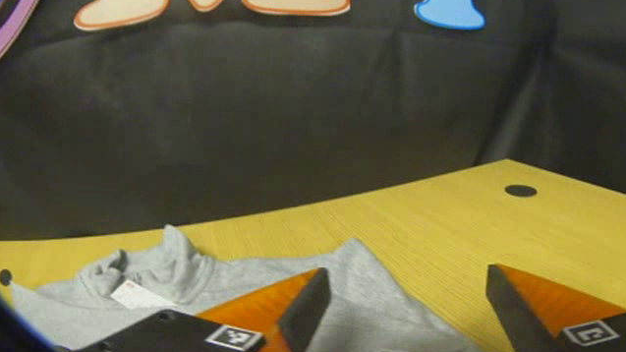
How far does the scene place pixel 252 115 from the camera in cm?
39.6

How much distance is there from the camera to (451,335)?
17.1 centimetres

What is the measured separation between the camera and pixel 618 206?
27.6 cm

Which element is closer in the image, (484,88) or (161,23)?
(161,23)

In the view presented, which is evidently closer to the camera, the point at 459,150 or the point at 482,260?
the point at 482,260

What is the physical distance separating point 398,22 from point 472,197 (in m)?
0.31

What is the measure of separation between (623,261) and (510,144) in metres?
0.37

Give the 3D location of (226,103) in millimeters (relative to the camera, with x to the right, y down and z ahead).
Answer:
(-113, -99, 379)

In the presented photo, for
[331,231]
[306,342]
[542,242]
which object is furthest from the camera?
[331,231]

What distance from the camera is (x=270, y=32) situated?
36.0cm

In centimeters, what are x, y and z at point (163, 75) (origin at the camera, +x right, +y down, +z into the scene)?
(-19.1, -12.9, 33.6)

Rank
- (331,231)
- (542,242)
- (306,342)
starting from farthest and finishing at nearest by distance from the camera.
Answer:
(331,231) → (542,242) → (306,342)

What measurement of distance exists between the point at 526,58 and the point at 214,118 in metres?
0.53

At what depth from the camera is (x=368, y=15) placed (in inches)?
14.89

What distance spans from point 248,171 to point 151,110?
6.30 inches

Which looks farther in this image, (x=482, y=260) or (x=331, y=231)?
(x=331, y=231)

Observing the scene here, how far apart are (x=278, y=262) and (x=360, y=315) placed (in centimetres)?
11.1

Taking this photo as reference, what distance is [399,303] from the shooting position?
21.2cm

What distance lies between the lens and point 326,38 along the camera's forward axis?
38.7 cm

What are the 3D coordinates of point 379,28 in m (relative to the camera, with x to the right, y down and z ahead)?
(0.081, -0.234, 0.386)

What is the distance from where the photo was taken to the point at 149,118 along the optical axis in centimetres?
34.9

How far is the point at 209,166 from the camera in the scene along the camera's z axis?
1.327 ft

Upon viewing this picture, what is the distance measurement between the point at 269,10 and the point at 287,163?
0.764 feet
